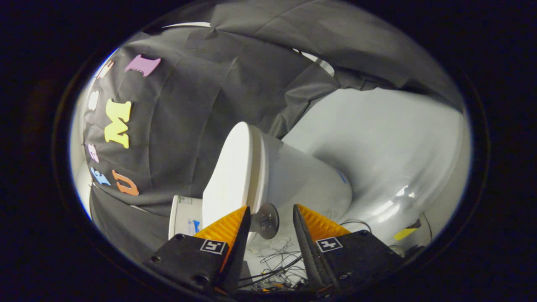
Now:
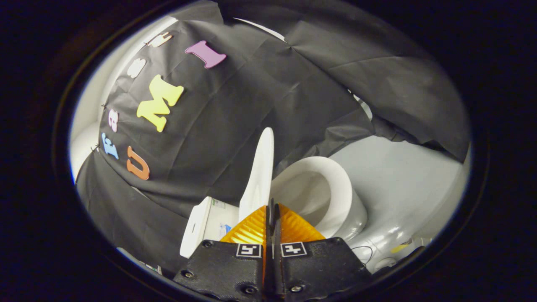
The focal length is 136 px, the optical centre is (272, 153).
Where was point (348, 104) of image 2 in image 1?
[296, 63]
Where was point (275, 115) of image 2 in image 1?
[225, 95]
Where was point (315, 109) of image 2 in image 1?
[263, 78]
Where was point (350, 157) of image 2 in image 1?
[319, 118]
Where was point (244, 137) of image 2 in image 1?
[200, 127]
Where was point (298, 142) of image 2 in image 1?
[258, 117]
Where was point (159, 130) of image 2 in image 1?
[126, 146]
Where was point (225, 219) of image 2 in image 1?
[192, 215]
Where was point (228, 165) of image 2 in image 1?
[197, 158]
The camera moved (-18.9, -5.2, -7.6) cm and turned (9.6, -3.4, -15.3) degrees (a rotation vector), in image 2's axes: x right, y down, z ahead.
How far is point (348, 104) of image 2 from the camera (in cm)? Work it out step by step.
Same point in image 1: (296, 63)
Lens distortion: too large to triangulate
Depth ≈ 79.0 cm
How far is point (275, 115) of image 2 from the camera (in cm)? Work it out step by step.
Same point in image 1: (225, 95)
Lens distortion: too large to triangulate
Depth ≈ 92.3 cm
